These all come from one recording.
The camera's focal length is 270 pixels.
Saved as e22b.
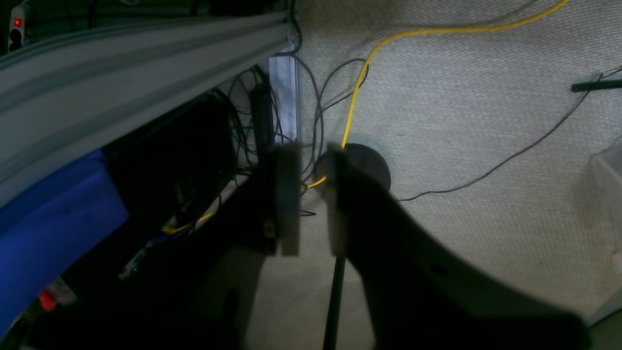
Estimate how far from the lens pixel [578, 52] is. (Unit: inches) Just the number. 22.0
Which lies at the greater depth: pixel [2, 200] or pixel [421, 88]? pixel [421, 88]
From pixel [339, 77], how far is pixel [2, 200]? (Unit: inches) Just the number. 25.9
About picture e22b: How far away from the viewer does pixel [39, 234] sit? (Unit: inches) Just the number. 5.5
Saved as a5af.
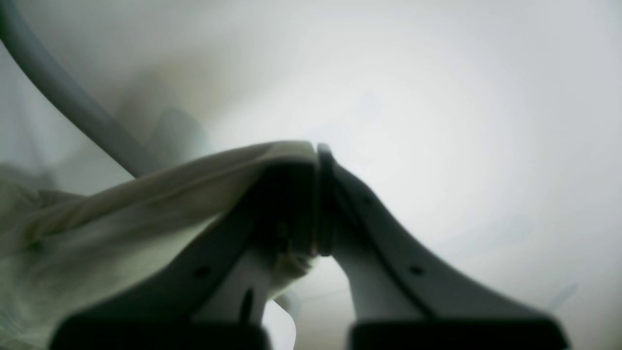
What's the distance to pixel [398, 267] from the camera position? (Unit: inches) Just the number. 2.3
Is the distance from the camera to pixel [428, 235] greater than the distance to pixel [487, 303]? Yes
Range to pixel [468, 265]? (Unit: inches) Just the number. 25.6
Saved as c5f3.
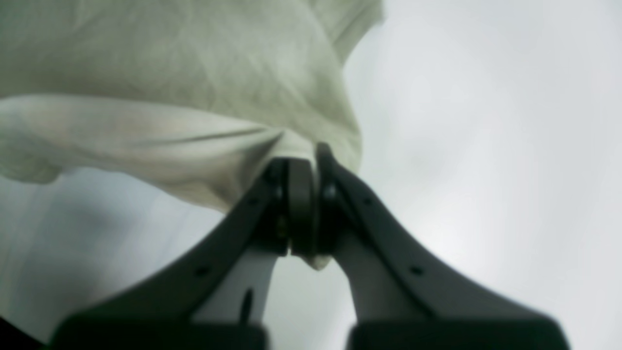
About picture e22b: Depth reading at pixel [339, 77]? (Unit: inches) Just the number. 27.2
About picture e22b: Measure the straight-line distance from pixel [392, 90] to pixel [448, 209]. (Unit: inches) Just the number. 16.0
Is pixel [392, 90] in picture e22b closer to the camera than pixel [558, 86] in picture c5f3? No
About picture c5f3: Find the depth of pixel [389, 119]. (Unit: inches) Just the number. 9.5
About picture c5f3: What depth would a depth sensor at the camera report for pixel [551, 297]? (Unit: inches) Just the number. 8.9
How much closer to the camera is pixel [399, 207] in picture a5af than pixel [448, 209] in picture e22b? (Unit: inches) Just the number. 7.7
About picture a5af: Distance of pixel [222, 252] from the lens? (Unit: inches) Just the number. 2.6
